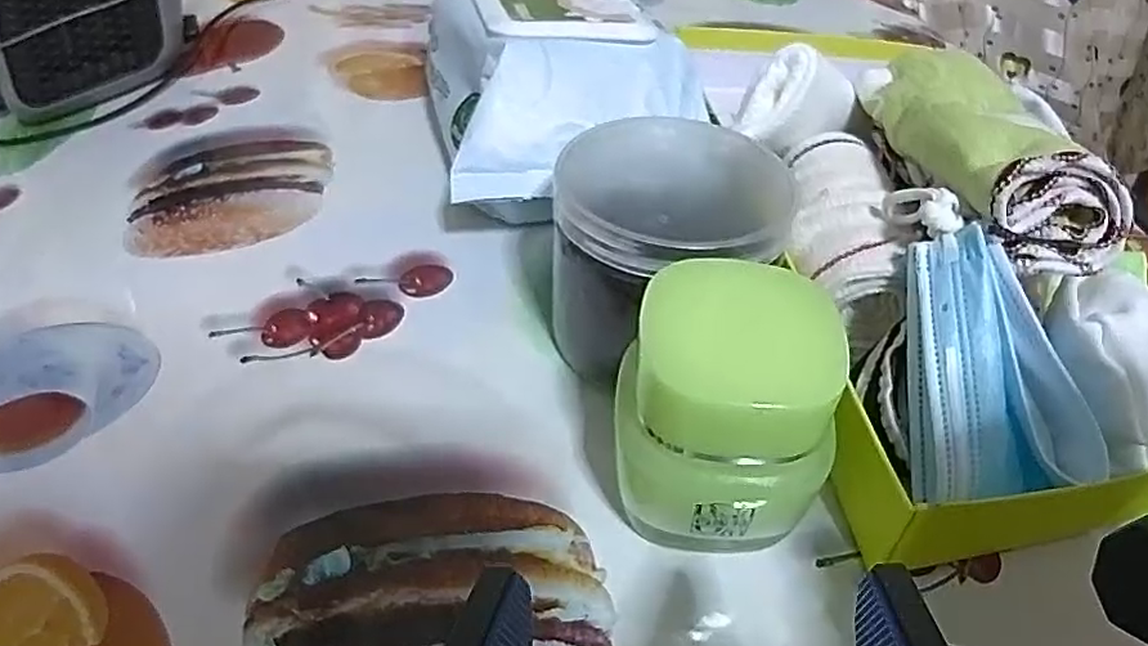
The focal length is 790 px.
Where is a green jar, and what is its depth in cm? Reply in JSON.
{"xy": [738, 360], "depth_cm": 16.9}
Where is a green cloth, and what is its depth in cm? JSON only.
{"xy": [945, 111], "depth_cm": 22.7}
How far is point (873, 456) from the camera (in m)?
0.19
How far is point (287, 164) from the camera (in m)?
0.30
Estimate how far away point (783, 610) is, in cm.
19.5
